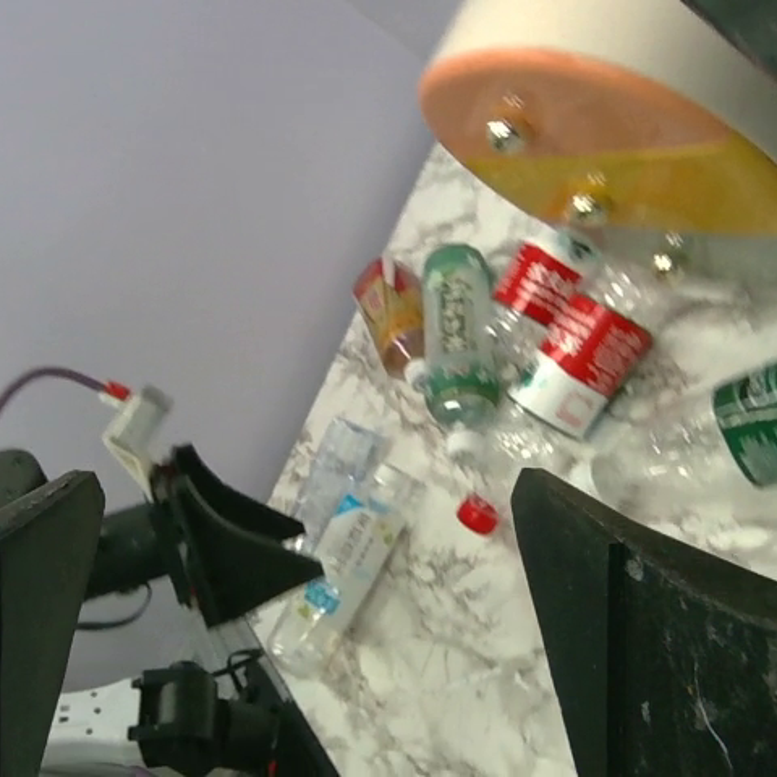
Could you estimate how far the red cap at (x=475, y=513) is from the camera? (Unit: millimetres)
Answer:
approx. 533 mm
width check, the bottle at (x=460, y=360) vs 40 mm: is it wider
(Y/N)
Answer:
Y
